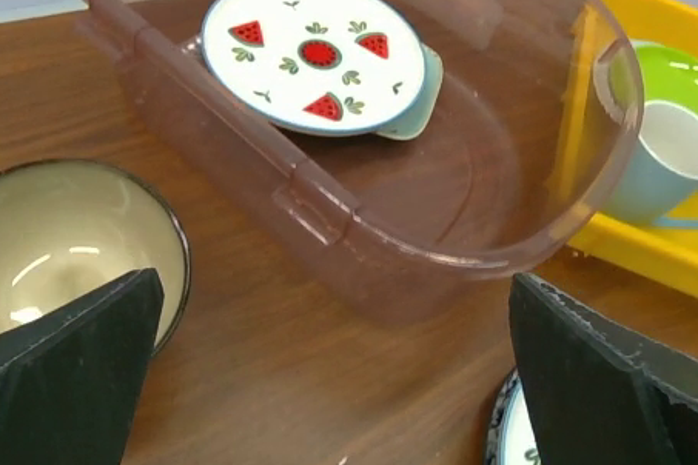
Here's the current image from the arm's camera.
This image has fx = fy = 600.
Input: If the teal mug is the target, is a rightward correction in the camera view the wrong move?
Output: no
Input: As the wrist camera sees it, which direction, right or left, takes the gripper away from contact with the teal mug?
Output: left
